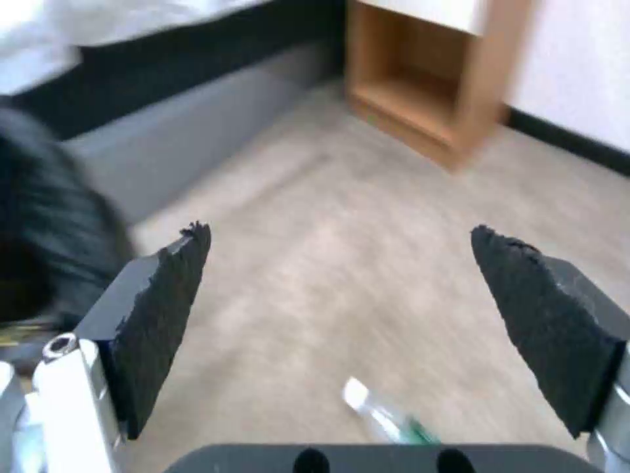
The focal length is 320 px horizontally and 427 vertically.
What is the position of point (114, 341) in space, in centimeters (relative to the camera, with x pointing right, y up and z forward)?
(-4.5, -1.8, 7.1)

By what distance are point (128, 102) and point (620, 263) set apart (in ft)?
3.604

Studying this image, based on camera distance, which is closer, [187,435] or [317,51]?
[187,435]

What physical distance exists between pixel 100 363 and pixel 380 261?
0.662 metres

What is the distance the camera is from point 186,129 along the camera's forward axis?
0.796 meters

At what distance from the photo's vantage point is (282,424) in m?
0.499

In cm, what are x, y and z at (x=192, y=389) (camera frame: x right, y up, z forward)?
(-20.8, -19.5, 53.7)

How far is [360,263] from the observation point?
700mm

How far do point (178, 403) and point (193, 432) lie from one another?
52 millimetres

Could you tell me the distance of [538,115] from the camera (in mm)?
977

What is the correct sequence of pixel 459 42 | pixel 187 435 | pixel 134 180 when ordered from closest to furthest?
pixel 187 435
pixel 134 180
pixel 459 42

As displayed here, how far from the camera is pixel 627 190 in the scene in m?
0.833

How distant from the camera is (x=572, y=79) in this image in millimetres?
884

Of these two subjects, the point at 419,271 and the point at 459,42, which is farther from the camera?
the point at 459,42

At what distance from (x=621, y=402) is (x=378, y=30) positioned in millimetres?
1130

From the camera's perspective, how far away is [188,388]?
0.537m

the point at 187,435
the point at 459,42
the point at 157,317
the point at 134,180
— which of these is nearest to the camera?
the point at 157,317

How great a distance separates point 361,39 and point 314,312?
71.7 cm

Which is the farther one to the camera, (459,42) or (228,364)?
(459,42)

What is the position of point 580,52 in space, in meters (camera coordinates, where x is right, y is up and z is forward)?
(0.711, 0.367, 0.851)

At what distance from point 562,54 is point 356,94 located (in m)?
0.579

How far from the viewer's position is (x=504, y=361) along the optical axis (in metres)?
0.554

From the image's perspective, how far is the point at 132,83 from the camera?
2.262 feet
